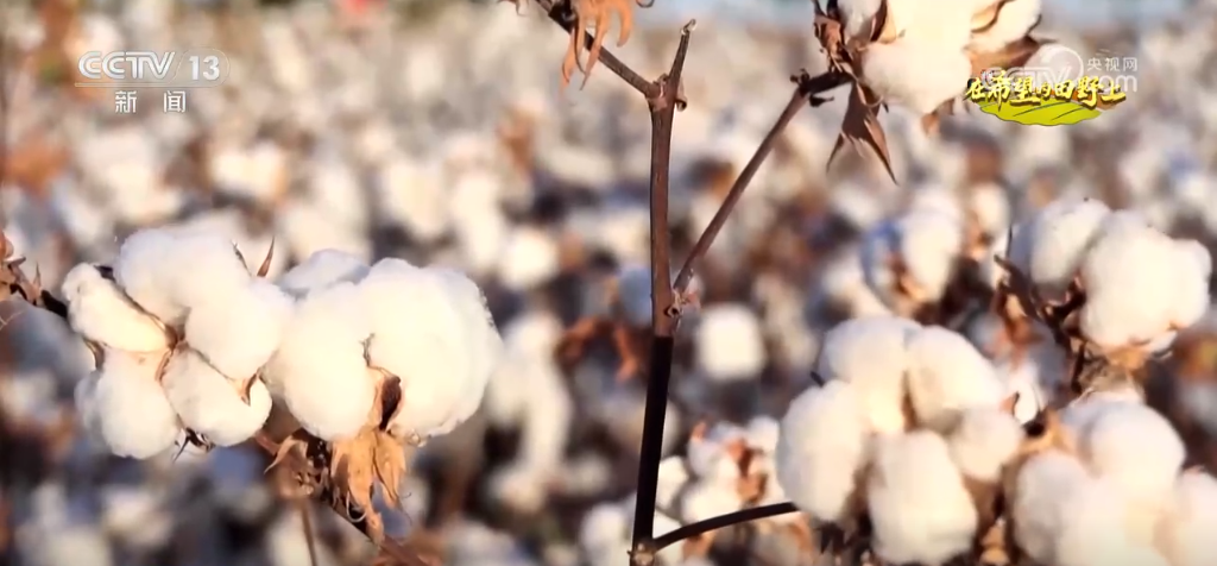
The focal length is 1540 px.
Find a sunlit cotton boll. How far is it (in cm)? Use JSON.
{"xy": [428, 344], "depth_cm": 34.9}
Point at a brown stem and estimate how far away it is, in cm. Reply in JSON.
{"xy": [761, 153], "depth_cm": 42.7}
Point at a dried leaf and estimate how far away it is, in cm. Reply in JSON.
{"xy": [863, 126], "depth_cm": 41.6}
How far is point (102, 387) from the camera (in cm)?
34.4
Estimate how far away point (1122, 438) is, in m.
0.312
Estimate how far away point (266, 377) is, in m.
0.351
